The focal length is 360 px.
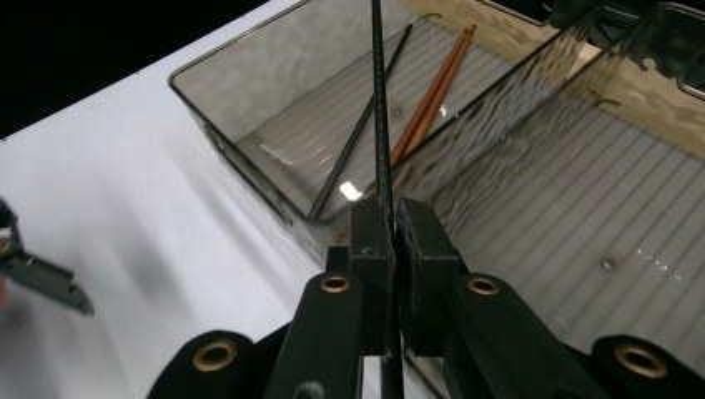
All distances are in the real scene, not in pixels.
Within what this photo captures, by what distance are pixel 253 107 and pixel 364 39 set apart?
0.121m

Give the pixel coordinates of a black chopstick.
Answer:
(381, 125)

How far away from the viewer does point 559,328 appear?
19.6cm

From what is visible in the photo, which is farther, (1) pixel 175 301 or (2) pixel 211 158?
(2) pixel 211 158

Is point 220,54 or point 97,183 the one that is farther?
point 97,183

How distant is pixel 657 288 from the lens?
20.2 centimetres

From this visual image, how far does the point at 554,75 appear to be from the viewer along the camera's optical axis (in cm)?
25.9

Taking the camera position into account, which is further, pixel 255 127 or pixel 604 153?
pixel 255 127

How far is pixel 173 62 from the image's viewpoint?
36.3 centimetres

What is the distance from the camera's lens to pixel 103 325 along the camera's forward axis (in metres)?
0.225

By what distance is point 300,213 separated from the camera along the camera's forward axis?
16.4 cm

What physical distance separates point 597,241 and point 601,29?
154mm

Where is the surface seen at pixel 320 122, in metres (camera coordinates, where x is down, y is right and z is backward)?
(-0.063, -0.026, -0.296)

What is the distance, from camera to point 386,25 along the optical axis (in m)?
0.333

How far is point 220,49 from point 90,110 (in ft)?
0.611

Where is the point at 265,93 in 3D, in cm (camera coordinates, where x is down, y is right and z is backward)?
(-8.4, -6.9, -28.6)

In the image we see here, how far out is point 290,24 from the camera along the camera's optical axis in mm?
265

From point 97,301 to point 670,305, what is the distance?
34.3 cm
